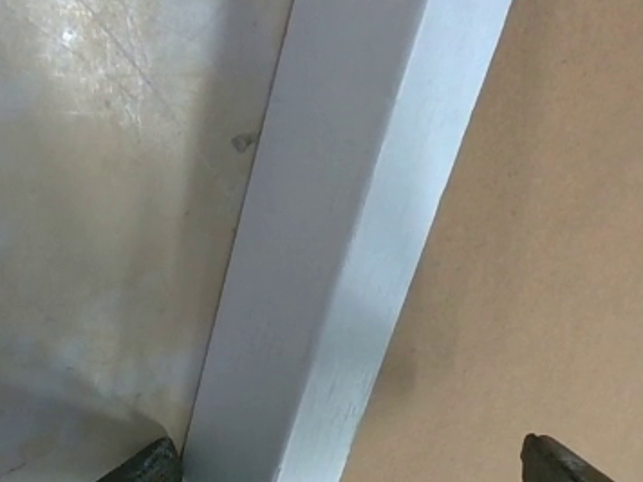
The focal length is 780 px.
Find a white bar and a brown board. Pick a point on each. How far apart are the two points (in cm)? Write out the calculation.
White bar: pixel (333, 284), depth: about 12.0 cm
Brown board: pixel (620, 266), depth: about 20.9 cm
Offset across the image: about 7.6 cm
Depth offset = 20.9 - 12.0 = 8.9 cm
Distance = sqrt(offset across the image^2 + depth offset^2) = sqrt(7.6^2 + 8.9^2) = 11.7 cm
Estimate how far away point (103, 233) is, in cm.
11.5
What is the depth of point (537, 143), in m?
0.15
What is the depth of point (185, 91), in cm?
11.1
